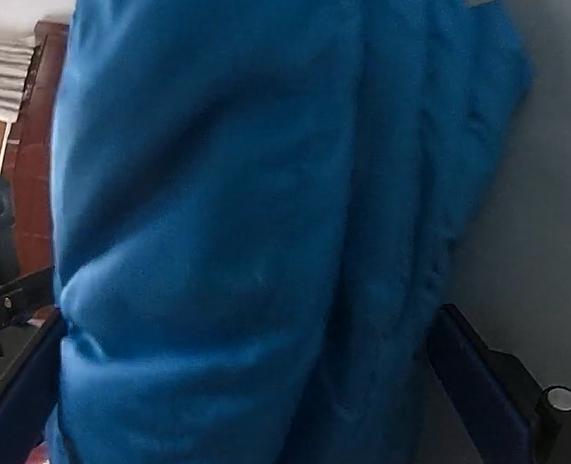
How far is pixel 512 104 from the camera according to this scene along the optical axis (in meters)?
0.092

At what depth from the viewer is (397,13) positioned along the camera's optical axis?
7.6 cm

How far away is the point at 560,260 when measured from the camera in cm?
8.2

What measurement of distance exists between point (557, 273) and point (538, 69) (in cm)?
4.9

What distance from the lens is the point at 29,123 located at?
2.157 metres

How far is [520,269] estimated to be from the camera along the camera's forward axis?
0.091m

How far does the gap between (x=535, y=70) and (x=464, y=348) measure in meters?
0.068

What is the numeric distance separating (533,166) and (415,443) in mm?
79

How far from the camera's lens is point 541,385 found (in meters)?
0.081

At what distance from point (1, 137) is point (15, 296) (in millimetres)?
2519

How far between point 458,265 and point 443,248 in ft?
0.062

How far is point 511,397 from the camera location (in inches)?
2.85

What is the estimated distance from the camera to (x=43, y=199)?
223.9cm

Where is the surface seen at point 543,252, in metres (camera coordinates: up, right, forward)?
(-0.006, 0.059, 0.086)

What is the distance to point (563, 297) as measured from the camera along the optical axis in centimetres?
8.1

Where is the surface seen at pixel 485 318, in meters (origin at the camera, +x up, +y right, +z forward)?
(-0.022, 0.049, 0.098)

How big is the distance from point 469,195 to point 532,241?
0.019 m

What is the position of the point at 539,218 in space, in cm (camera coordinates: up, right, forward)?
(0.1, 5.9, 8.8)
